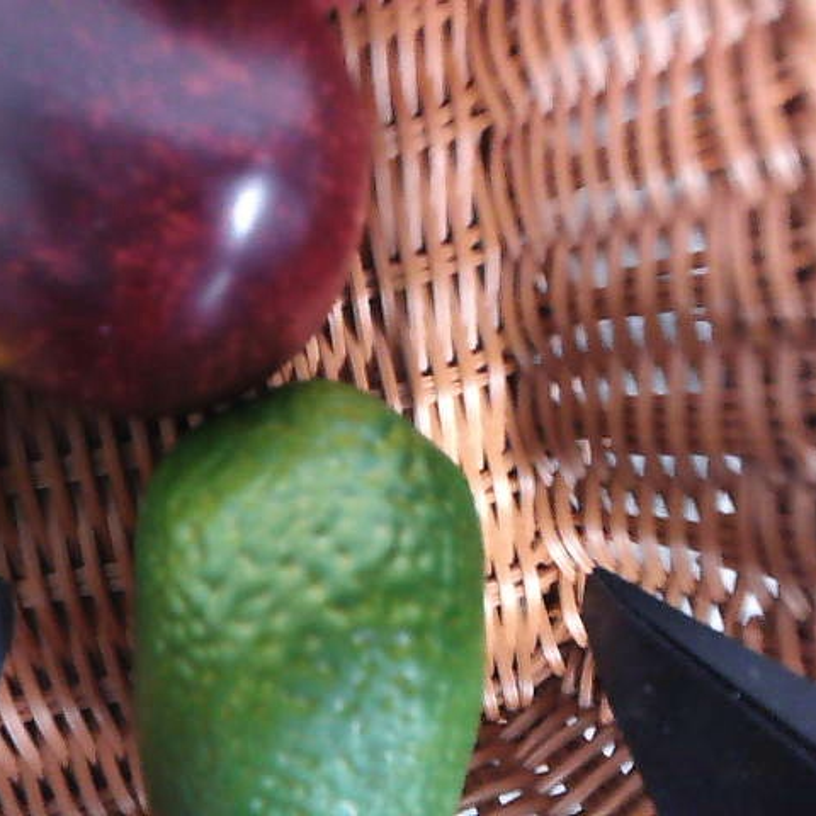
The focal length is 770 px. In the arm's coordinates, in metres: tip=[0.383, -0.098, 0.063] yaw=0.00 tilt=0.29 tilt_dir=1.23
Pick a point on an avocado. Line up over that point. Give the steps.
Avocado: at (315, 612)
Spot straight below the gripper: (308, 594)
Error right in the image: about -0.002 m
Error up in the image: about 0.006 m, after correcting for the viewing angle (in raw pixels, the point is below the landing spot)
Image right, in the arm's axes = (cos(yaw), sin(yaw)) = (cos(0.00), sin(0.00)) = (1.000, 0.000)
Image up, in the arm's axes = (-sin(yaw), cos(yaw)) = (0.000, 1.000)
Move = error right * image right + error up * image up = -0.002 * (1.000, 0.000) + 0.006 * (0.000, 1.000) = (-0.002, 0.006) m
Goal = tip + move = (0.383, -0.098) + (-0.002, 0.006) = (0.381, -0.092) m
Distance to move = sqrt((-0.002)^2 + 0.006^2) = 0.006 m
Already lined up (within 0.02 m)? 0.006 < 0.02, so yes
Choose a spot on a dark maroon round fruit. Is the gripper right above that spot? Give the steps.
Dark maroon round fruit: at (111, 187)
Spot straight below the gripper: (308, 594)
Error right in the image: about -0.025 m
Error up in the image: about 0.057 m
Image right, in the arm's axes = (cos(yaw), sin(yaw)) = (cos(0.00), sin(0.00)) = (1.000, 0.000)
Image up, in the arm's axes = (-sin(yaw), cos(yaw)) = (0.000, 1.000)
Move = error right * image right + error up * image up = -0.025 * (1.000, 0.000) + 0.057 * (0.000, 1.000) = (-0.025, 0.057) m
Goal = tip + move = (0.383, -0.098) + (-0.025, 0.057) = (0.358, -0.041) m
Distance to move = sqrt((-0.025)^2 + 0.057^2) = 0.062 m
Lined up (within 0.02 m)? 0.062 >= 0.02, so no
